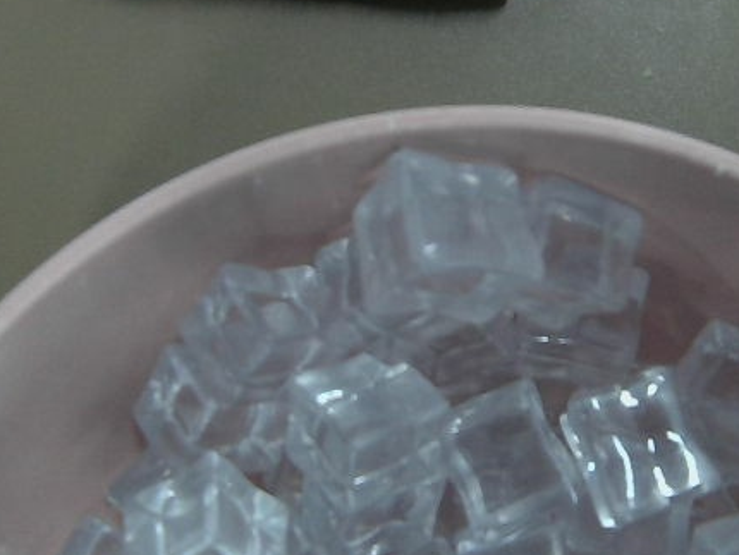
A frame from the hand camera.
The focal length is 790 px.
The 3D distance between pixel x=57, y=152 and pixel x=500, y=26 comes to 0.129 m.
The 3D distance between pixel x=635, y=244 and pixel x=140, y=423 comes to 0.099 m.
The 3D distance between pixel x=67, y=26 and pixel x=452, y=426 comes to 0.160 m.
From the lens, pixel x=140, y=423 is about 0.157 m away.
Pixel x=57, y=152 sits 0.227 m from the camera.
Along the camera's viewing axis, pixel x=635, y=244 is 0.141 m out.
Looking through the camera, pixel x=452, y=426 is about 0.158 m away.
